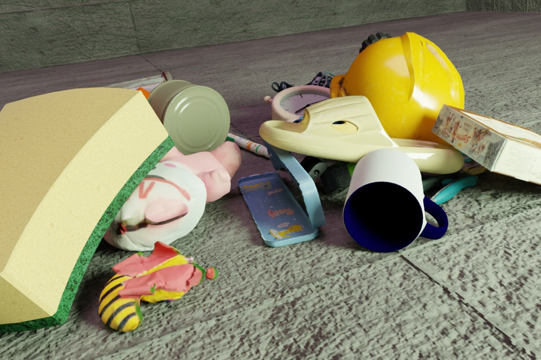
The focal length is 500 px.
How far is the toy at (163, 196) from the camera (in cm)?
59.1
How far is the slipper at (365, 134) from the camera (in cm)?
61.7
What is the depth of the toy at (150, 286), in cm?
45.0
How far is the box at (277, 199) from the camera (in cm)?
61.3
